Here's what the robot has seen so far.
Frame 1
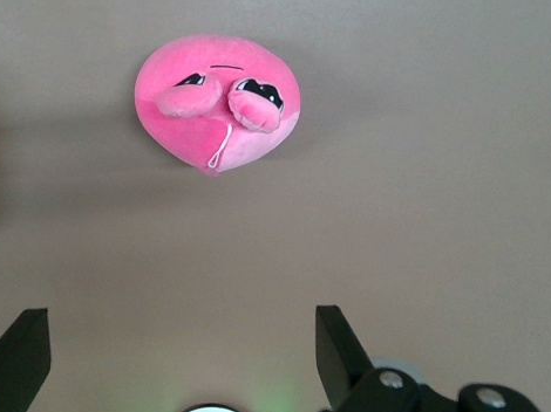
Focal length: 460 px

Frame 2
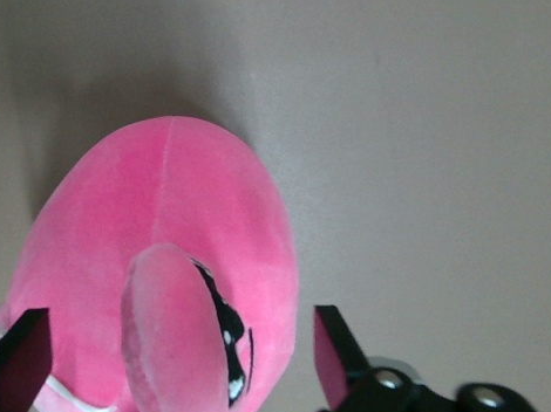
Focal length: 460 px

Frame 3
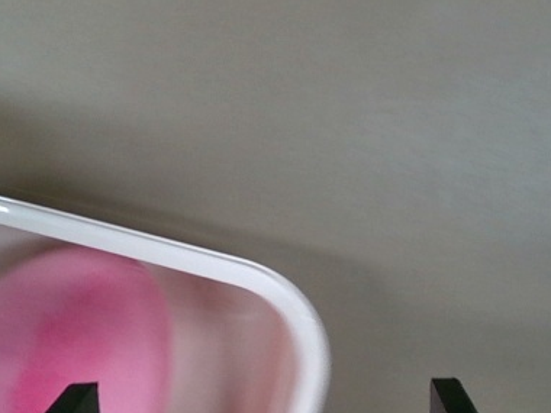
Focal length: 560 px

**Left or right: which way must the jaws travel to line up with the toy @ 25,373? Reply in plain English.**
Left!

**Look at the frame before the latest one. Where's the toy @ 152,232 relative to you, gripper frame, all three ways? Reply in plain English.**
14 mm to the left, 24 mm up and 23 mm forward, relative to the hand.

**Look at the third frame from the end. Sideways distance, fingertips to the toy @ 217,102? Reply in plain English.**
Approximately 18 mm to the right.

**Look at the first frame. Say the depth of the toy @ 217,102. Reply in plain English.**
About 439 mm.

